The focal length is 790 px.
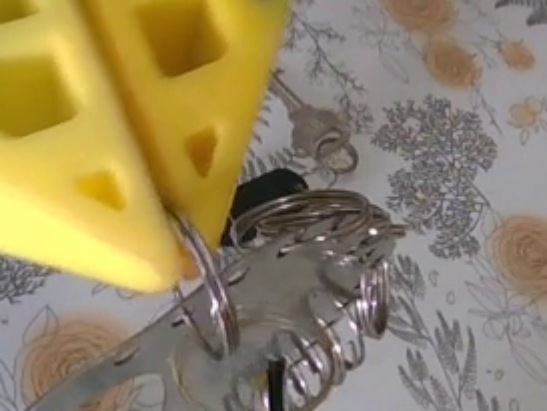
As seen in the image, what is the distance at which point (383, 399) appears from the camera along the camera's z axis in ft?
0.958

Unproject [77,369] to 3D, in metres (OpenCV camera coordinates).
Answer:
(-0.069, 0.057, 0.273)

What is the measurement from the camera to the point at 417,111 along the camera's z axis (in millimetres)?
367

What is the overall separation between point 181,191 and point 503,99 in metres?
0.315

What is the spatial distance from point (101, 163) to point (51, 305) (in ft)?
0.671

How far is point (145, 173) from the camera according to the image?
0.310 feet

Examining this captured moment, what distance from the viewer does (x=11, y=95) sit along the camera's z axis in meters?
0.094

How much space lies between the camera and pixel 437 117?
0.368 metres

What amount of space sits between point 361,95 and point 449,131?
0.145 feet

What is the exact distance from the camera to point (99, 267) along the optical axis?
0.323ft

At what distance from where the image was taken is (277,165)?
0.335m

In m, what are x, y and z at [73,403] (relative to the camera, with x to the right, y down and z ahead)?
(-0.067, 0.066, 0.262)

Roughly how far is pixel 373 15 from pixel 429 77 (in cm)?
4.4

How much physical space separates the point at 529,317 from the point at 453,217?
0.052m

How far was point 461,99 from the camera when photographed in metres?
0.377

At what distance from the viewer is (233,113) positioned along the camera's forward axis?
0.329 ft

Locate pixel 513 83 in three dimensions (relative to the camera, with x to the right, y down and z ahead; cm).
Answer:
(12.0, -6.1, 39.0)
